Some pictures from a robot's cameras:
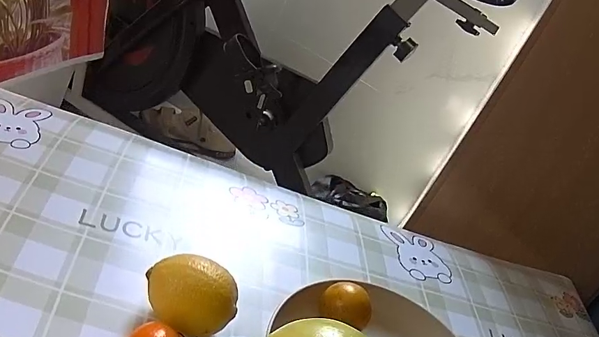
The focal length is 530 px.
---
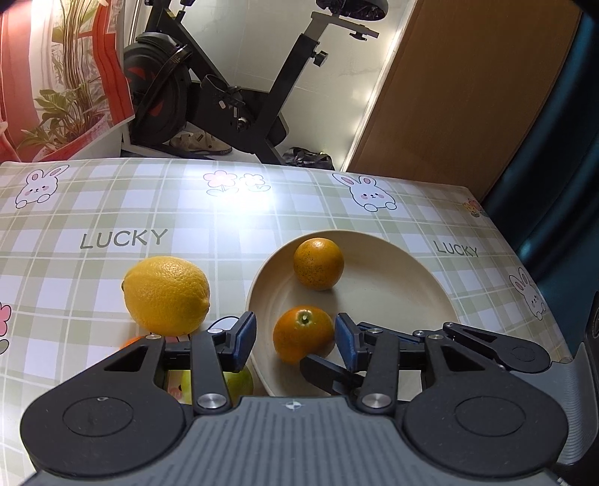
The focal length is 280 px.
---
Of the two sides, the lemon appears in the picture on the left.
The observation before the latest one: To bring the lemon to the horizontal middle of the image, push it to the right.
